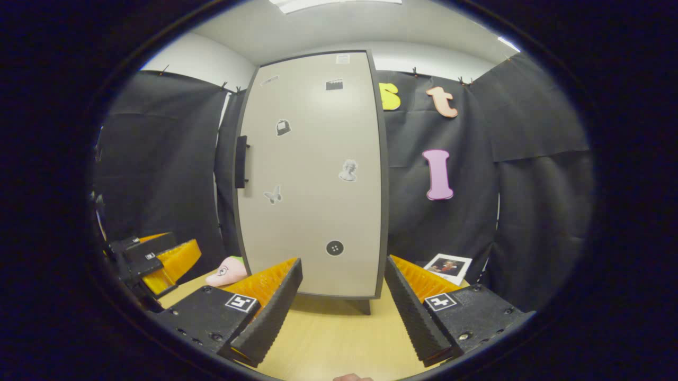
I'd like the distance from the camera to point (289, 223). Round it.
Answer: 15 inches
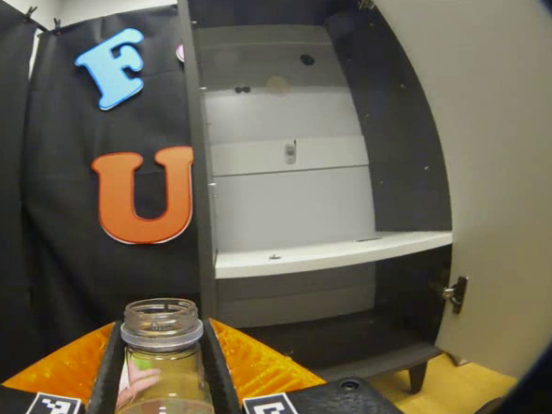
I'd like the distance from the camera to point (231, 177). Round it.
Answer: 21 inches
